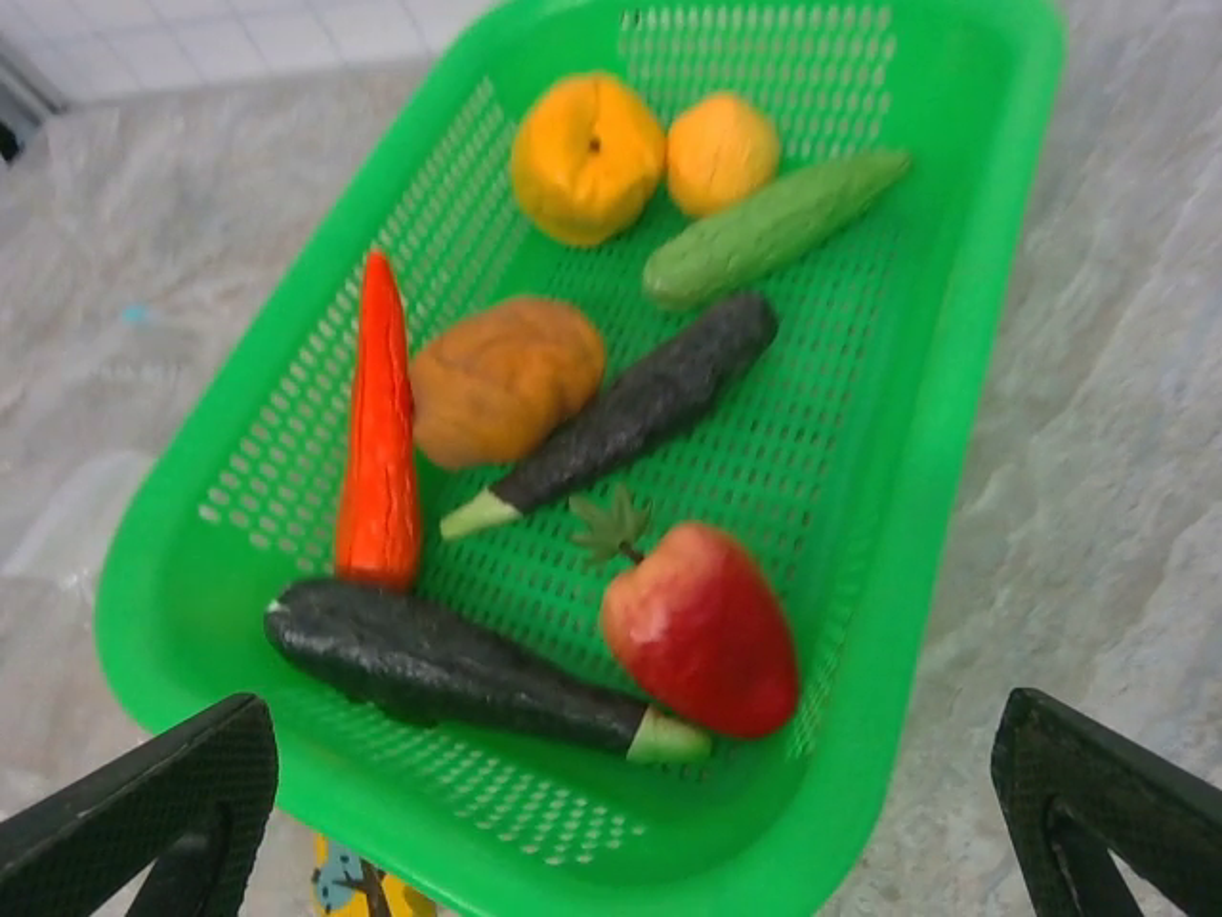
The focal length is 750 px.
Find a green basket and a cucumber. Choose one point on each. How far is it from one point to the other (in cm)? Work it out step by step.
Green basket: pixel (829, 457), depth ≈ 30.7 cm
Cucumber: pixel (728, 249), depth ≈ 33.5 cm
Difference in the image plane ≈ 10.1 cm
Depth difference = 33.5 − 30.7 = 2.8 cm
Total distance = √(difference in the image plane² + depth difference²) = √(10.1² + 2.8²) = 10.5 cm
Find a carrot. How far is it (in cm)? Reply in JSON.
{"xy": [379, 530], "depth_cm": 30.1}
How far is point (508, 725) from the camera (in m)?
0.26
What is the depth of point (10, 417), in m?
0.47
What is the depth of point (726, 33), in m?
0.34
